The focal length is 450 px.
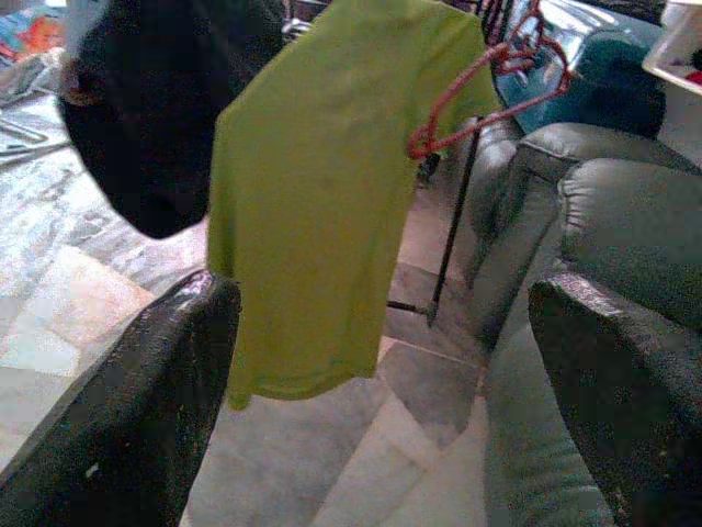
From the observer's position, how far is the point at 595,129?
0.839m

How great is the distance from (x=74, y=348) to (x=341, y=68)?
84.4cm

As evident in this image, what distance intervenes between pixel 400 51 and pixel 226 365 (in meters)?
0.467

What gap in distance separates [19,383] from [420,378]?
815 millimetres

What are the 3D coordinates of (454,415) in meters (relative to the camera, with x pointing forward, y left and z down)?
(0.957, -0.221, 0.339)

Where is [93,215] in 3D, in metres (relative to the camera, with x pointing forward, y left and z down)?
(1.274, 0.739, -0.120)

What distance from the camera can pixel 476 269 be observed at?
113.5 cm

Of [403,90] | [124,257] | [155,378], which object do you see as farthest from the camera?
[124,257]

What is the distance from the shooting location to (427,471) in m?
0.861

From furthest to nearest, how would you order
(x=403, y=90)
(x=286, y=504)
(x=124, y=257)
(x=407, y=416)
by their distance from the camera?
1. (x=124, y=257)
2. (x=407, y=416)
3. (x=286, y=504)
4. (x=403, y=90)

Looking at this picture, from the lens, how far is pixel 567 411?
88 mm

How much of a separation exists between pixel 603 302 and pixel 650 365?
1.7cm

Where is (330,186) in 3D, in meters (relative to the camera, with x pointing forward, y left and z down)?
(0.503, 0.024, -0.081)

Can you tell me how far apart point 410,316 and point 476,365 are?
0.202m

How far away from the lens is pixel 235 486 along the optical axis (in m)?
0.788

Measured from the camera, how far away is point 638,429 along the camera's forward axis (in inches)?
2.65

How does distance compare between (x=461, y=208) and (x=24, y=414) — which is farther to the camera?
(x=461, y=208)

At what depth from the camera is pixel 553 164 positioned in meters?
0.801

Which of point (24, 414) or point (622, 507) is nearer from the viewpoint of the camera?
point (622, 507)

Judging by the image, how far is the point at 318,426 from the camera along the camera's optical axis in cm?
89.5

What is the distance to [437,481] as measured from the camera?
0.850 m

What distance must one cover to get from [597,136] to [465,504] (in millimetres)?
718

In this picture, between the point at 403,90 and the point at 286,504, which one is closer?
the point at 403,90
